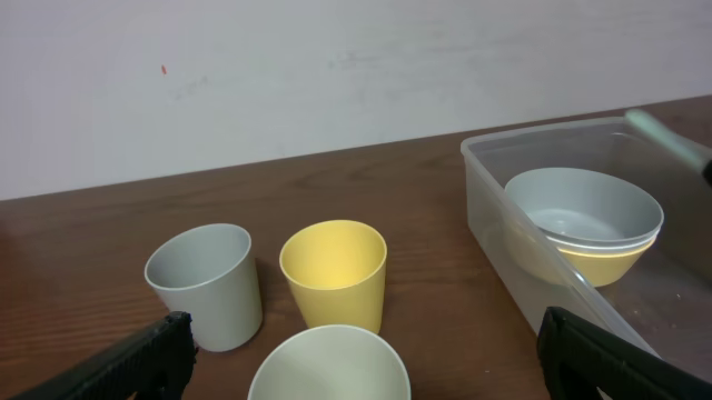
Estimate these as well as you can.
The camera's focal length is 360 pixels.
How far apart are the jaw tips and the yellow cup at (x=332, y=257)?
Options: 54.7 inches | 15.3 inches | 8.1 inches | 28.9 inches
8.1 inches
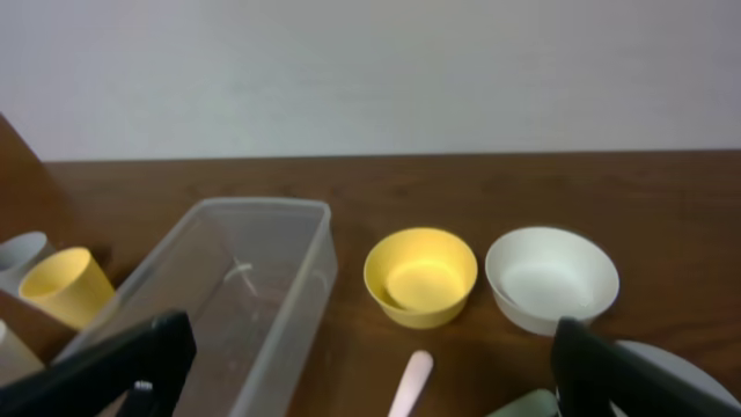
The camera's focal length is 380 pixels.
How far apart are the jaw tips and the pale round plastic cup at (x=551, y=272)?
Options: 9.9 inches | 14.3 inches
14.3 inches
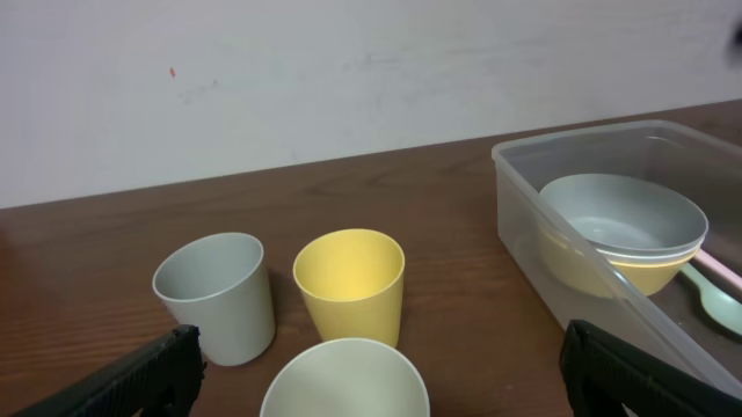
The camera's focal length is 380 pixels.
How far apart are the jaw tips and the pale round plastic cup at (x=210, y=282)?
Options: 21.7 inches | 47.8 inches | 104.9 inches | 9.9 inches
9.9 inches
